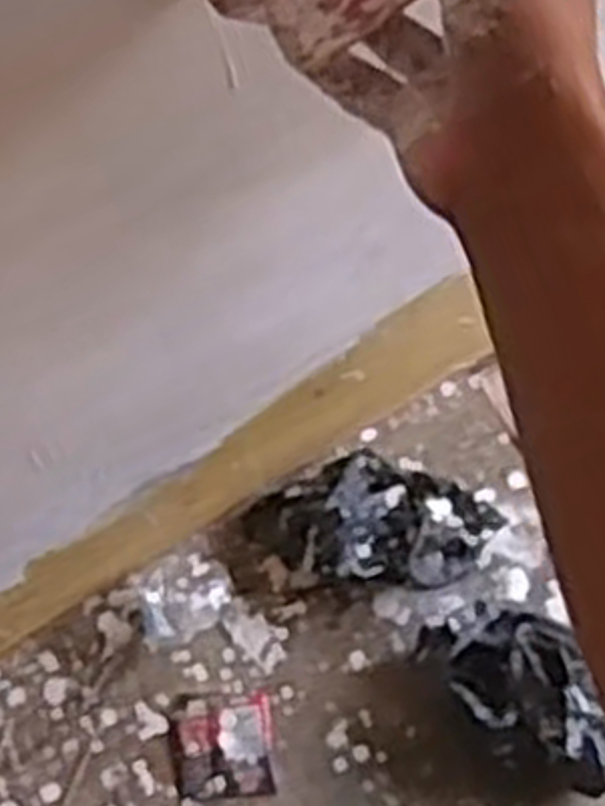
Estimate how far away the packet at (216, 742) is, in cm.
137.3
